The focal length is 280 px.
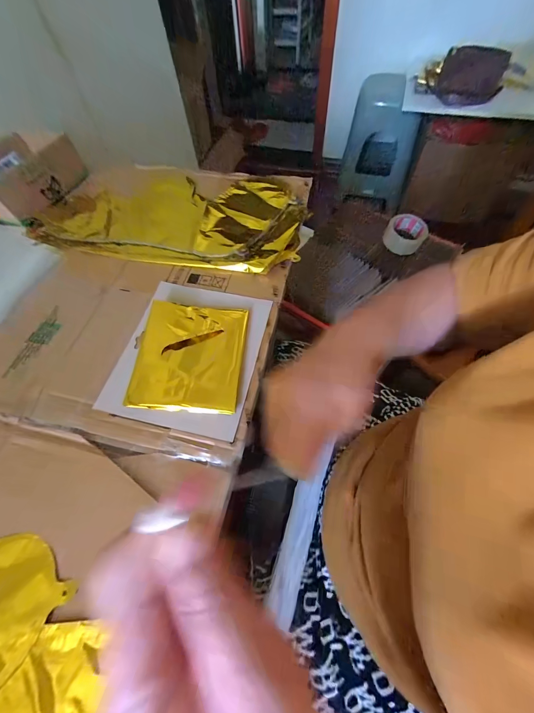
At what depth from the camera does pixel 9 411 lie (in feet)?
1.053

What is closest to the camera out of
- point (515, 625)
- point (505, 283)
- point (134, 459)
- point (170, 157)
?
point (515, 625)

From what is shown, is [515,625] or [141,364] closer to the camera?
[515,625]

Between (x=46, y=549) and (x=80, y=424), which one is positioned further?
(x=80, y=424)

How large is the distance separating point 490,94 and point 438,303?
2.071 m

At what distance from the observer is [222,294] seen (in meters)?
0.386

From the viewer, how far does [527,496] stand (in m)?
0.149

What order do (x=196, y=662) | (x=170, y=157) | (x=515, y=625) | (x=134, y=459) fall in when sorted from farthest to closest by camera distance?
(x=170, y=157) > (x=134, y=459) > (x=515, y=625) > (x=196, y=662)

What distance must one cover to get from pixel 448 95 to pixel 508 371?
2.020 m

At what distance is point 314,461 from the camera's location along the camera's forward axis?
0.584 ft

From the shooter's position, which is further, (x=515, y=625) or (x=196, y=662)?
(x=515, y=625)

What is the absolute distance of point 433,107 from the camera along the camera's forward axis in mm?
1309

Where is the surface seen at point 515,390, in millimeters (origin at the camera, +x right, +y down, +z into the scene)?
(154, 21, 172)

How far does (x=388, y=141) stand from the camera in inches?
63.36

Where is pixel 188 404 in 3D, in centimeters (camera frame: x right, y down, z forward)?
(-8.7, 5.3, 30.6)

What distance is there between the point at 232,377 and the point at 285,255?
0.205m

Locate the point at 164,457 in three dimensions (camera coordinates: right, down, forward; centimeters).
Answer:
(-10.8, 10.6, 29.0)

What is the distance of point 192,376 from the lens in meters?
0.318

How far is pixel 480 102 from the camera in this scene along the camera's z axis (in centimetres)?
147.9

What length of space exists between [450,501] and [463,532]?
18 mm

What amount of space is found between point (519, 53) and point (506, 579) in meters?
2.215

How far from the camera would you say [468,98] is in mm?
1418

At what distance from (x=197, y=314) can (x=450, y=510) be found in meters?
0.315
